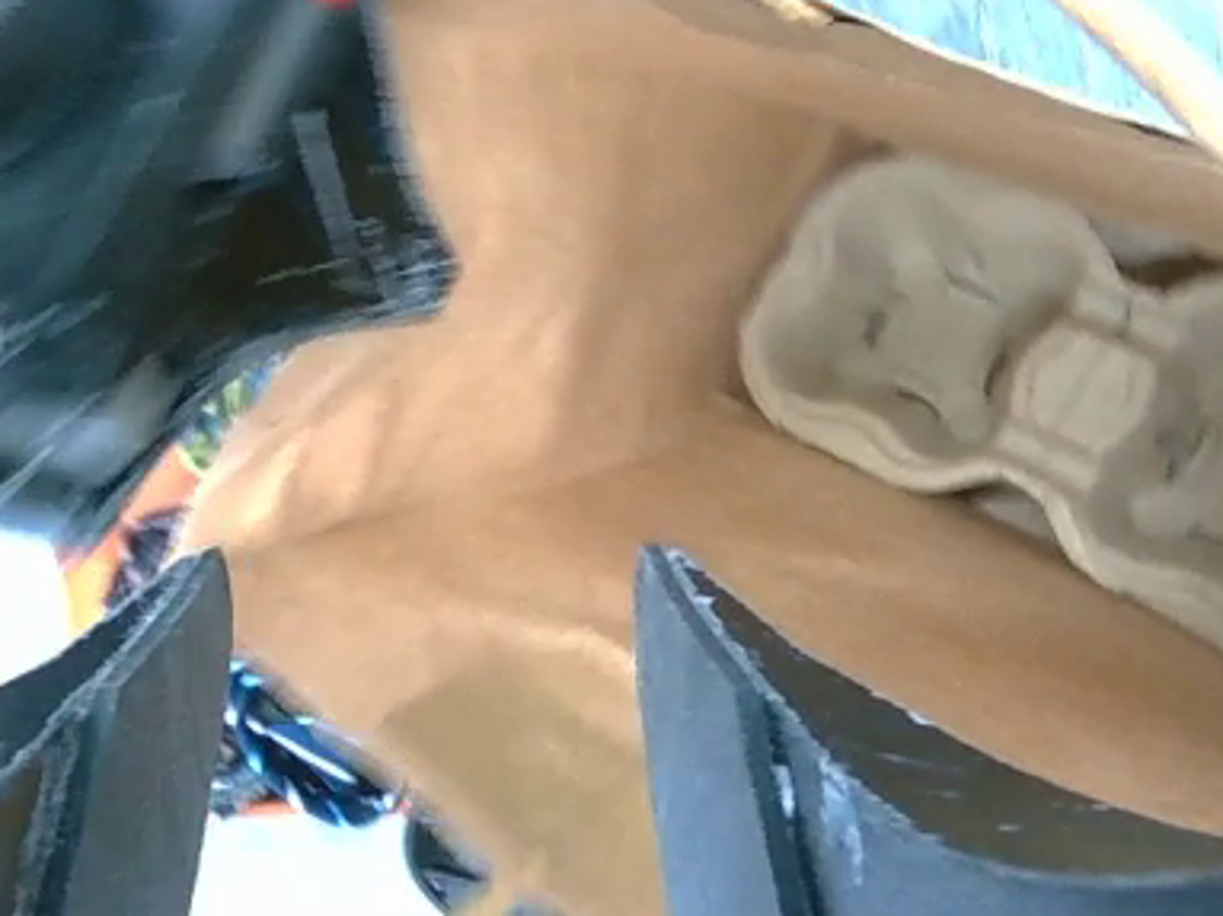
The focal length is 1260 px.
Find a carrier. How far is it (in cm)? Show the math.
Pixel: (1100, 400)
Endpoints: (1076, 567), (1193, 277)
Apparent size = √((1193 − 1076)² + (567 − 277)²) = 313 px
Actual size ≈ 10.0 cm
Depth = focal length × actual size ÷ apparent size = 1260 × 10.0 ÷ 313 = 40.3 cm
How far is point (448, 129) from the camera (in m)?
0.255
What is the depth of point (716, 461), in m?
0.412
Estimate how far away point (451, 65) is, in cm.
24.7
